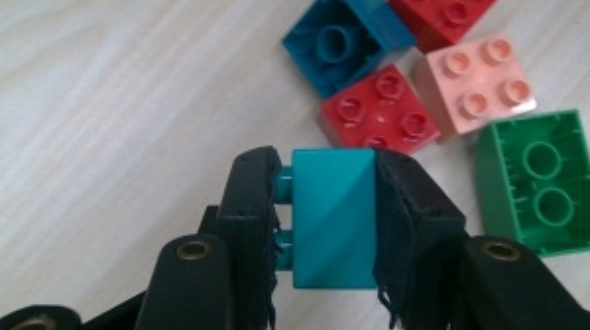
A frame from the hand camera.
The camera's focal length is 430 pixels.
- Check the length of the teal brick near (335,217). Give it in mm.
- It measures roughly 31 mm.
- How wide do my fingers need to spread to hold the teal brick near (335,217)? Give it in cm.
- Somewhere near 1.9 cm.
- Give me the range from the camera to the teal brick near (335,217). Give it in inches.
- Looks like 3.8 in.
